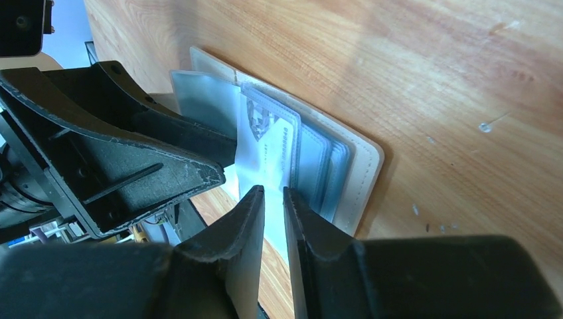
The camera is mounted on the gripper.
does the camera sit more than 40 cm from pixel (190,54)
A: No
B: Yes
=> A: No
What's the depth of pixel (329,63) in this frame?
A: 5.4 cm
B: 11.9 cm
=> B: 11.9 cm
distance from camera to pixel (435,109)?
A: 9.2 cm
B: 6.0 cm
=> A: 9.2 cm
distance from camera to pixel (298,20)?
A: 8.6 cm
B: 12.5 cm
=> B: 12.5 cm
